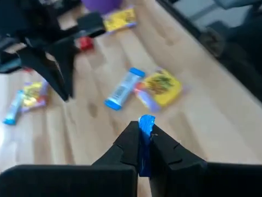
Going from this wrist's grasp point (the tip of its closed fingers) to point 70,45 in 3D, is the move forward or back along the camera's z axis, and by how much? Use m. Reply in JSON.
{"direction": "forward", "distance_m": 0.139}

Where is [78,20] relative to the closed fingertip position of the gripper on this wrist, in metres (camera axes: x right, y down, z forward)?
(-0.076, -0.122, 0.121)

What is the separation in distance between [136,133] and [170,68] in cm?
28.7

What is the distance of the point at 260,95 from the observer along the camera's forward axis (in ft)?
0.89

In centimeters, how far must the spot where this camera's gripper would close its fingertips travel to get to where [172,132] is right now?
19.4

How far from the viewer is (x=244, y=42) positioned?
0.917 feet

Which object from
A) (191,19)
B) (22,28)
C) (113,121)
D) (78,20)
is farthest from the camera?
(191,19)

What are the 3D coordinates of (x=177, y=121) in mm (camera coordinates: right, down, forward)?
(77, 38, 297)

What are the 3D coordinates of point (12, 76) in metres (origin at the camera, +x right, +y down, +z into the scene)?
(-0.350, -0.064, 0.509)

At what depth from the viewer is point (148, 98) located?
0.32 m

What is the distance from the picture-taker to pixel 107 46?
17.26 inches

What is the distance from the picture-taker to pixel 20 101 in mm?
438

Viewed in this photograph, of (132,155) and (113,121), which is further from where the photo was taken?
(113,121)

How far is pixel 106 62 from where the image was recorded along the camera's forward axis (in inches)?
16.33

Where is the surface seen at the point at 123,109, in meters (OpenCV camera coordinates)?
(-0.015, 0.021, 0.339)

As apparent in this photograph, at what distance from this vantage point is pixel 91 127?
0.34 meters

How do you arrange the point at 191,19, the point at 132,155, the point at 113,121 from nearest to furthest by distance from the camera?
1. the point at 132,155
2. the point at 113,121
3. the point at 191,19

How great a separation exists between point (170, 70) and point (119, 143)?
11.63 inches

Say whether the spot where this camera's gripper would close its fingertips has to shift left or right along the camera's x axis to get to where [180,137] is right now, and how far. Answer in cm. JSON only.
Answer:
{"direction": "right", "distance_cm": 7.3}

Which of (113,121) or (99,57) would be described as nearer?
(113,121)

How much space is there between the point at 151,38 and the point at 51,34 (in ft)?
0.76

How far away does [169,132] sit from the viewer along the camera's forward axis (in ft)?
0.96

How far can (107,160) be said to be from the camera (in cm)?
6.0

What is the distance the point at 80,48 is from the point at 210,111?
0.35 metres

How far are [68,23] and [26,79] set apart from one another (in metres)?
0.22

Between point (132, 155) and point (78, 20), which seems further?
point (78, 20)

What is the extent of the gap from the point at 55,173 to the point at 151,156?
5.4 centimetres
